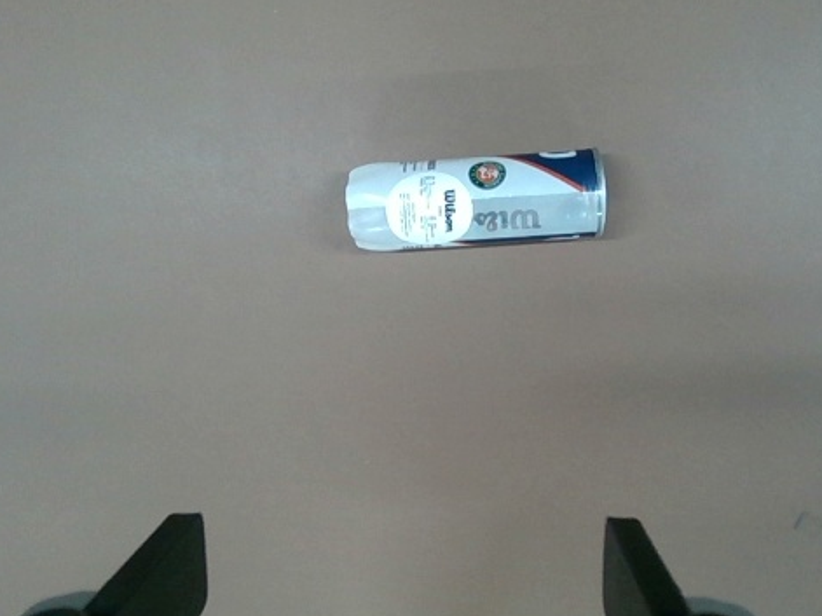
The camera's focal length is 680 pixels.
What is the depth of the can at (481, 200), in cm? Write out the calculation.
True size ≈ 20.8 cm
Edge pixels: (348, 210), (604, 192)
Apparent size = √((604 - 348)² + (210 - 192)²) = 257 px
Depth = focal length · true size / apparent size = 680 · 20.8 / 257 = 55.0 cm
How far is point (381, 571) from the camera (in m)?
0.67
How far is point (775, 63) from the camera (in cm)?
59.2
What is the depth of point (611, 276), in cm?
62.2
